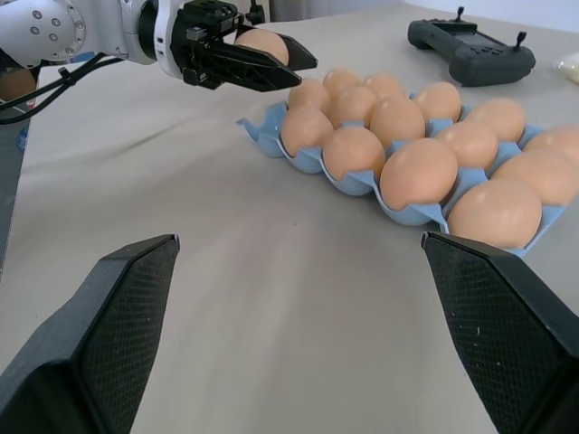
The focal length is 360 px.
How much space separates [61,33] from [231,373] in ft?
0.88

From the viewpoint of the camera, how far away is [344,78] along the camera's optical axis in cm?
35.7

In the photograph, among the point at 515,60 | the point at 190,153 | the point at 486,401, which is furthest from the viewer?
the point at 515,60

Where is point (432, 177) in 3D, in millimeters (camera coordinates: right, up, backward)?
(92, 23, -221)

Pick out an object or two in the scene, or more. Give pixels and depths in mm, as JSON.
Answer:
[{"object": "light blue egg carton", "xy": [263, 131], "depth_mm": 326}]

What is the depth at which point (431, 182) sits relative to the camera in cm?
22.1

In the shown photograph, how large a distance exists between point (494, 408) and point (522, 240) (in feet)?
0.52

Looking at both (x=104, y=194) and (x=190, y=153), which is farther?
(x=190, y=153)

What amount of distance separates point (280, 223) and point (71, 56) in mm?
210

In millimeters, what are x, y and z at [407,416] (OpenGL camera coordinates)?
(52, -85, -149)

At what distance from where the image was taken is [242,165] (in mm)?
325

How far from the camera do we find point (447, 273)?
91 millimetres

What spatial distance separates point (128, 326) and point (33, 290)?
204 mm

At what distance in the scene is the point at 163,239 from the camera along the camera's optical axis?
0.318 ft

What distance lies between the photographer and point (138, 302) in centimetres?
7.5

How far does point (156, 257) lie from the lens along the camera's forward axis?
8.7 centimetres

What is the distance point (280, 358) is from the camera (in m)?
0.18

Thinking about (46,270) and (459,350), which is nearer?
(459,350)
